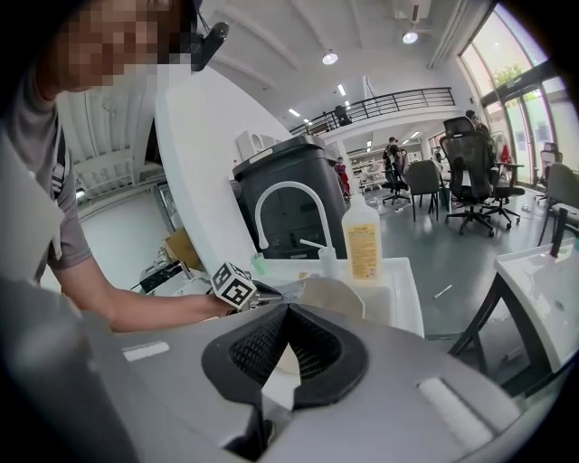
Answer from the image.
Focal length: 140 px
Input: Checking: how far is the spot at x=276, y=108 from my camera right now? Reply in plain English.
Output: The estimated depth of the spot at x=276, y=108 from the camera is 413.7cm.
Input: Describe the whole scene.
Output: A person in a grey top leans over a work area beside a white basin, reaching out with a device that carries a black-and-white square marker. Behind is a bright, high-ceilinged indoor space with office chairs, a grey floor and large windows on the right. Black gripper parts show in the foreground.
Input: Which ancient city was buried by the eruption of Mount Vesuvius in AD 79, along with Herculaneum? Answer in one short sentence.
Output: The city was Pompeii.
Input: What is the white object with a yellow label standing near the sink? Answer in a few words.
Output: A plastic bottle
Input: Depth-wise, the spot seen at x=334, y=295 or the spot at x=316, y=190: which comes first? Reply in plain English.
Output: Looking at the spot seen at x=334, y=295 and the spot at x=316, y=190, what sits nearer the lens is the spot seen at x=334, y=295.
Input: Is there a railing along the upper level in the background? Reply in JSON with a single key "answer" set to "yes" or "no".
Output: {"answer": "yes"}
